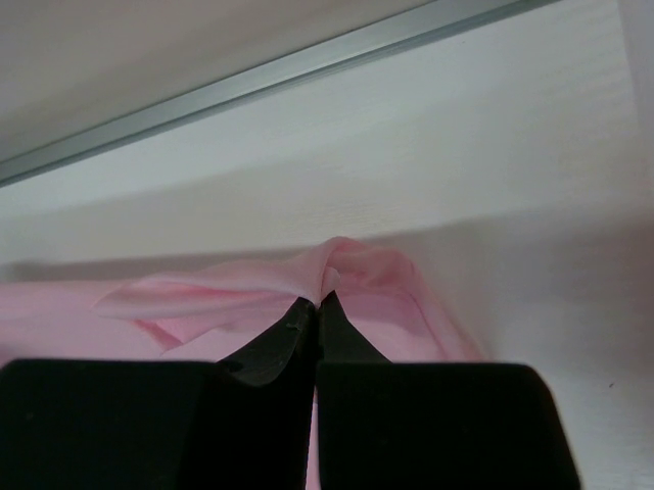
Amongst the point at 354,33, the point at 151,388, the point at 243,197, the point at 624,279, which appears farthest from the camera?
the point at 243,197

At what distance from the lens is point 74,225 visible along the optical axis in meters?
0.434

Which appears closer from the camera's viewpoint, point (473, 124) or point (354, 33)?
point (473, 124)

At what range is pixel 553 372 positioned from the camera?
0.796 ft

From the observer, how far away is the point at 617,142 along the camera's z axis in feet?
0.771

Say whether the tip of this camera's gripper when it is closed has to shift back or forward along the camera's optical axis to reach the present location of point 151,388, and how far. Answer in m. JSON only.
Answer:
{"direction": "back", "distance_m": 0.116}

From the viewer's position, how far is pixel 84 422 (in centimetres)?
3.1

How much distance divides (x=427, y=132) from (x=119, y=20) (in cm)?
24.5

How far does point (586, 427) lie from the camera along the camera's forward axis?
0.234 metres

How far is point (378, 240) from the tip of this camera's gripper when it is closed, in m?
0.149

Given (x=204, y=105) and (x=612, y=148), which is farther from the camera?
(x=204, y=105)

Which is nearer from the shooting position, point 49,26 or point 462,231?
point 462,231

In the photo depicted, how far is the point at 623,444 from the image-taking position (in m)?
0.226

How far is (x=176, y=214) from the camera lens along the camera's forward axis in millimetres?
374

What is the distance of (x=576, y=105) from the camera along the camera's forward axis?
24.5 centimetres

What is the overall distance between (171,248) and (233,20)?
20.3cm

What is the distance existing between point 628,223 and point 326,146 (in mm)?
206

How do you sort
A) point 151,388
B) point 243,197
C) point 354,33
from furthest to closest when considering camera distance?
1. point 243,197
2. point 354,33
3. point 151,388

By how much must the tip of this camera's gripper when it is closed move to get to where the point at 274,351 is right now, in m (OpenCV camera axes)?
(-0.007, 0.004, -0.064)

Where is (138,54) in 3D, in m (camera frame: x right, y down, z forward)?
(-0.166, -0.158, 0.333)

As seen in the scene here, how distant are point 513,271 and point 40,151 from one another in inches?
20.77

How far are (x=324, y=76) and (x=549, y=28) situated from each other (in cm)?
16.0

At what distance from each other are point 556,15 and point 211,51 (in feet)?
0.850

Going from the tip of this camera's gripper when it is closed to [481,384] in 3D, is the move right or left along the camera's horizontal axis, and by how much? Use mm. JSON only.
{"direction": "right", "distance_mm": 18}

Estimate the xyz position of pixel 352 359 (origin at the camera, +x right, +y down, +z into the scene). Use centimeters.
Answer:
(0.3, 2.4, 8.0)

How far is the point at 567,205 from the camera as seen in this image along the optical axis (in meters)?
0.244

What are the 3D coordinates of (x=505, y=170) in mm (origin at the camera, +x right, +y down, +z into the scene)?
(110, -46, 260)
